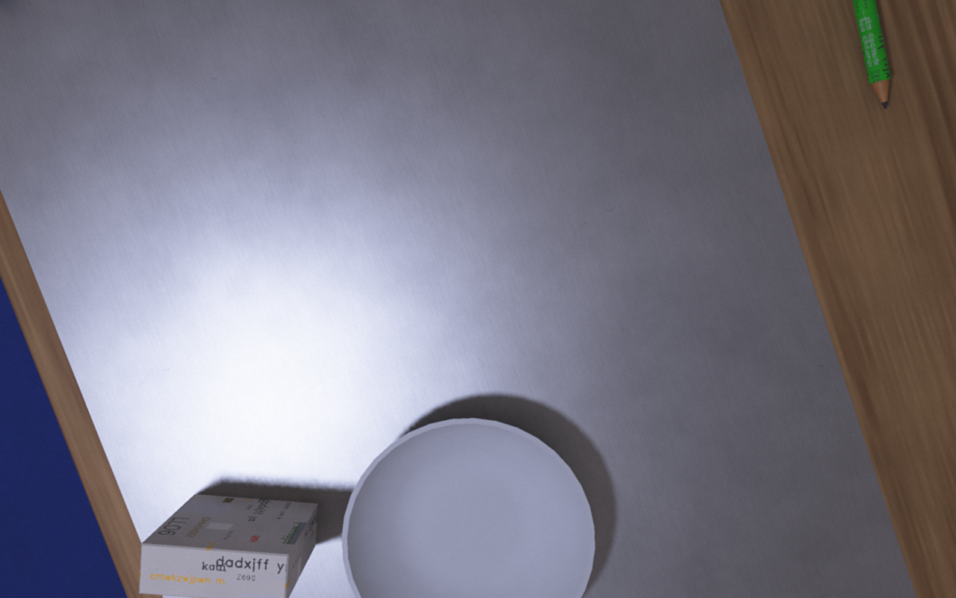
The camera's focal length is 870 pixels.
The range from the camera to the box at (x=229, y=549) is 44 centimetres.
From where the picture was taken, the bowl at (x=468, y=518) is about 52 centimetres away.
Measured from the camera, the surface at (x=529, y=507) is 52 centimetres away.
